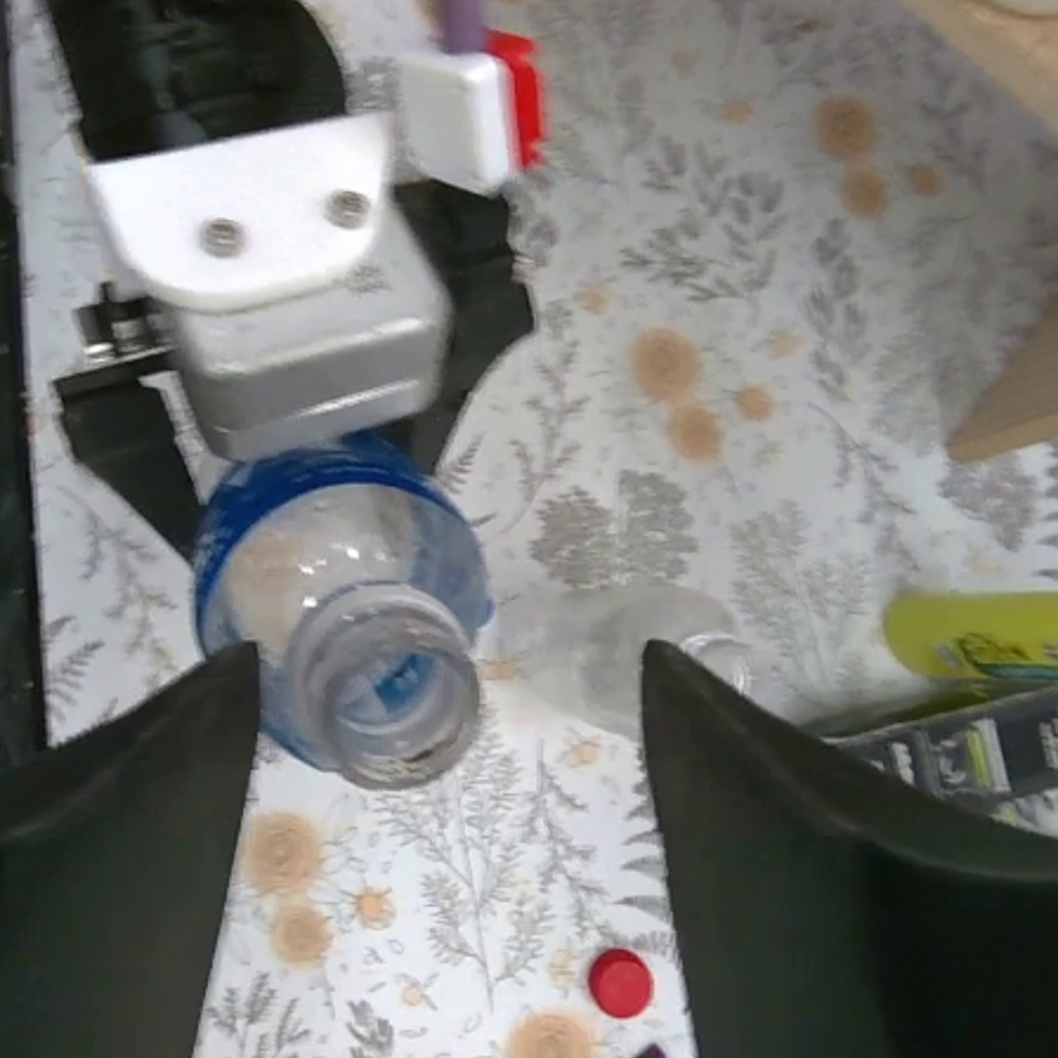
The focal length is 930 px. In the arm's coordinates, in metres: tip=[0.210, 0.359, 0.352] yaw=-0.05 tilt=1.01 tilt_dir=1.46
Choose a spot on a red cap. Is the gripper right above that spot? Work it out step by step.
Red cap: pixel (617, 976)
Going straight down, the gripper lands at: (444, 663)
Gap right in the picture: about 0.117 m
Gap up in the picture: about -0.155 m
Picture right, in the arm's axes = (cos(yaw), sin(yaw)) = (cos(-0.05), sin(-0.05)) = (0.999, -0.050)
Picture up, in the arm's axes = (-sin(yaw), cos(yaw)) = (0.050, 0.999)
Move = gap right * picture right + gap up * picture up = 0.117 * (0.999, -0.050) + (-0.155) * (0.050, 0.999) = (0.109, -0.161) m
Goal = tip + move = (0.210, 0.359) + (0.109, -0.161) = (0.319, 0.198) m
Distance to move = sqrt(0.109^2 + (-0.161)^2) = 0.194 m
Lined up (within 0.02 m)? 0.194 >= 0.02, so no
